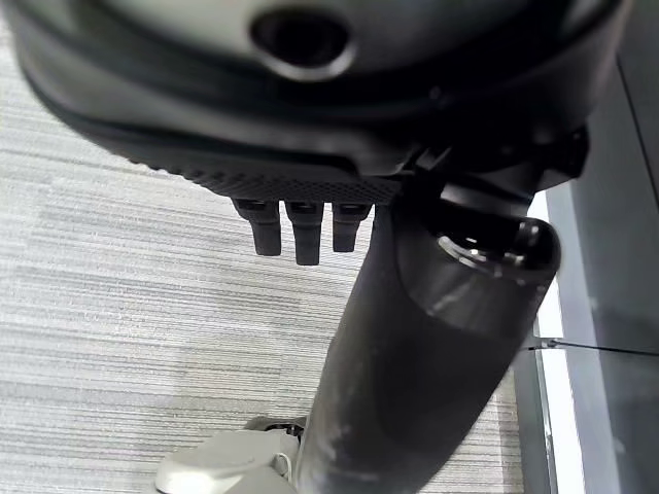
Could you estimate how far pixel (x=374, y=71) is from the camera? In cm, please. No need to be exact.
Answer:
About 5 centimeters
Tell me the distance from the viewpoint to pixel (x=77, y=196). In cm, please. No need to be exact.
Answer:
About 54 centimeters
What depth does the camera see pixel (x=111, y=350) at? In cm, please. No need to be exact.
Answer:
About 51 centimeters
Not the pixel distance, the real one: how far is pixel (x=599, y=106) from pixel (x=224, y=192)? In cm, please. No need to be exact.
Answer:
About 99 centimeters
Which one is deeper in the image, pixel (x=224, y=192) or pixel (x=599, y=106)?
Answer:
Pixel (x=599, y=106)
Could you figure out which of pixel (x=158, y=78) and pixel (x=111, y=316) is farther away?
Answer:
Pixel (x=111, y=316)
